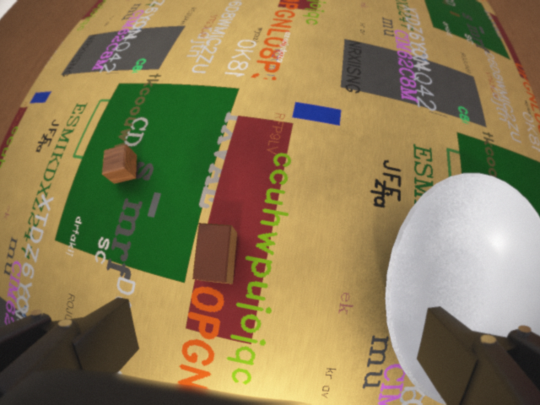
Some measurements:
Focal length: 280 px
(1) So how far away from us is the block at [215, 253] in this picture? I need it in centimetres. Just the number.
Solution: 17.6
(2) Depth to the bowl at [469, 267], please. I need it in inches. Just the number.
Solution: 7.3
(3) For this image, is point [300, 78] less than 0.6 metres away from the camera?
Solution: Yes
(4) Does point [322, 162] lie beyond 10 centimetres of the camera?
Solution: Yes
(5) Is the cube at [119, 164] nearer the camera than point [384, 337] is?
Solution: No
